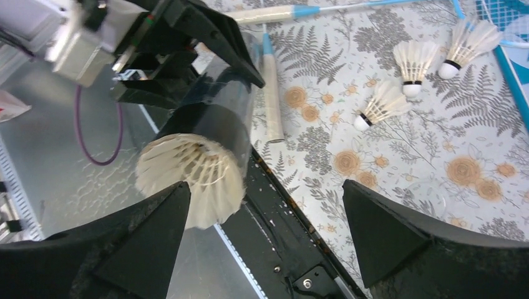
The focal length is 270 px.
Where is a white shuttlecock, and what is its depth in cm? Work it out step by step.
Location: (413, 53)
Edges: (394, 57), (426, 71)
Apparent size = √((426 − 394)² + (71 − 57)²) = 35 px
Actual size ≈ 5.3 cm
Depth = focal length × actual size ÷ apparent size = 270 × 5.3 ÷ 35 = 40.9 cm
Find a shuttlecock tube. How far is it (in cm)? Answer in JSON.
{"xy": [197, 152], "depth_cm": 17.5}
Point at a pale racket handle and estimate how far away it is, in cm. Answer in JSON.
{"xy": [274, 126], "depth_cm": 46.1}
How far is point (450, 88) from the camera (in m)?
0.43
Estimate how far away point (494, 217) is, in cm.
38.9
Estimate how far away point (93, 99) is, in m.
0.59
